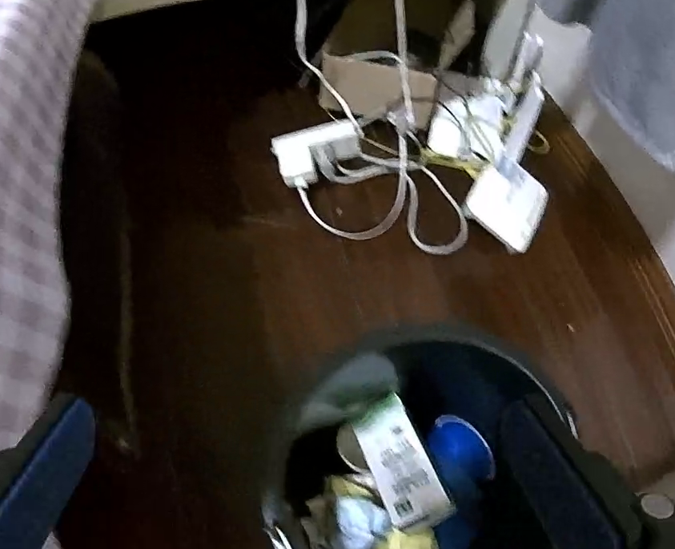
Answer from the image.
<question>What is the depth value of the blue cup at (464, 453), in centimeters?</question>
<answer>46.2 centimeters</answer>
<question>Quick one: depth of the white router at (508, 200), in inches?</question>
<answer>28.3 inches</answer>
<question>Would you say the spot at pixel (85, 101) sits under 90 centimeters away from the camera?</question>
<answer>yes</answer>
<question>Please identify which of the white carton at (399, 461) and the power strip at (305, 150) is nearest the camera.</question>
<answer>the white carton</answer>
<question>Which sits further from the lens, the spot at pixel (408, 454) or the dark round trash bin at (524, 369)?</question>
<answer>the spot at pixel (408, 454)</answer>
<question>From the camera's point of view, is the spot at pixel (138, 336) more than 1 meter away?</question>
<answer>no</answer>
